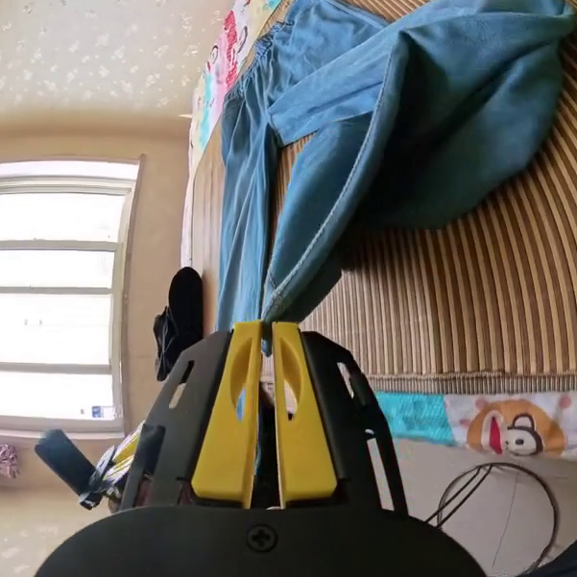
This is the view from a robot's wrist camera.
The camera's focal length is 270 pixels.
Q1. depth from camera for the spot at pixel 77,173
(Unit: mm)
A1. About 1553 mm

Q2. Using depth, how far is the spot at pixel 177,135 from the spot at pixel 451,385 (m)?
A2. About 2.27 m

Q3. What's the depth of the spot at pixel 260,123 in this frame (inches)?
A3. About 18 in

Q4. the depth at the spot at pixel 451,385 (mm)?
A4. About 168 mm

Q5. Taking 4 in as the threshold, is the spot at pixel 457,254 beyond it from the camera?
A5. Yes

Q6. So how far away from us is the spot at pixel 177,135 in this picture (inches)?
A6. About 71 in

